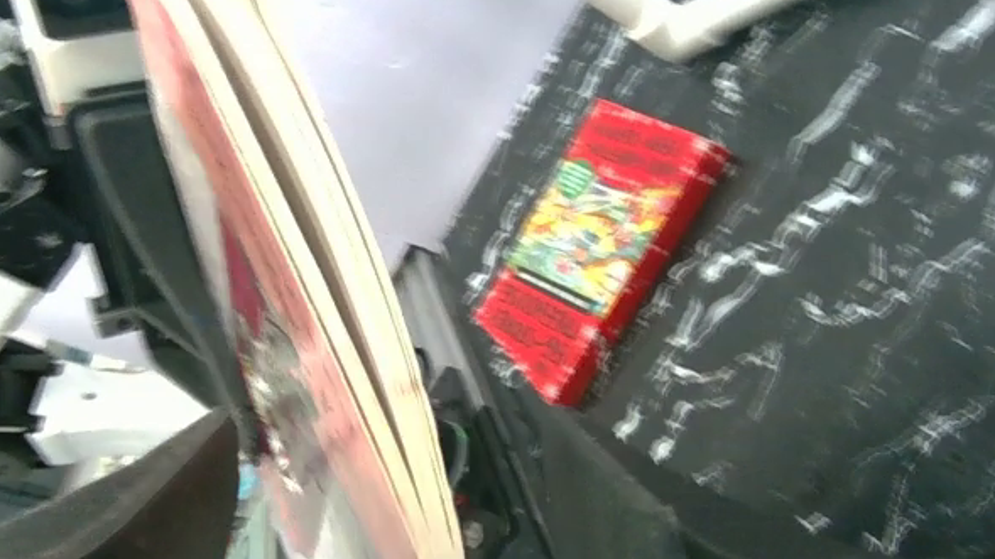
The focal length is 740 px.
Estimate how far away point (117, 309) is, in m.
0.283
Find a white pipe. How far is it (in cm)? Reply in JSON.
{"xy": [678, 29], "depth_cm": 49.1}
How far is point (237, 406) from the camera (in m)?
0.238
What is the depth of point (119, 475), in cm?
10.4
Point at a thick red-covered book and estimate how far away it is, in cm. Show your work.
Position in the image: (637, 173)
Opposite edges: (517, 366), (668, 123)
Apparent span = √((668 − 517)² + (366 − 123)²) = 286 px
Actual span ≈ 19.7 cm
Depth = focal length × actual span / apparent span = 740 × 19.7 / 286 = 51.0 cm
